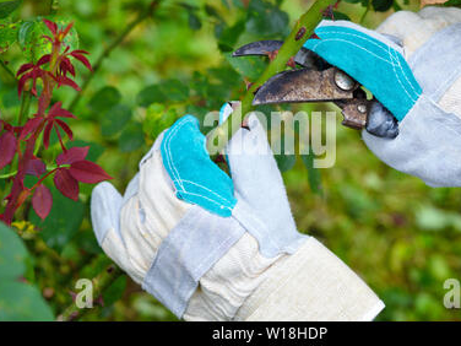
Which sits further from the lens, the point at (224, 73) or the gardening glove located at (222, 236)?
the point at (224, 73)
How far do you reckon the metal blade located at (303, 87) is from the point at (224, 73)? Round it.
That's roughly 23 centimeters.
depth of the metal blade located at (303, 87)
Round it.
I'd estimate 60 centimeters.
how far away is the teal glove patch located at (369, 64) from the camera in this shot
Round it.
About 60 centimeters from the camera.
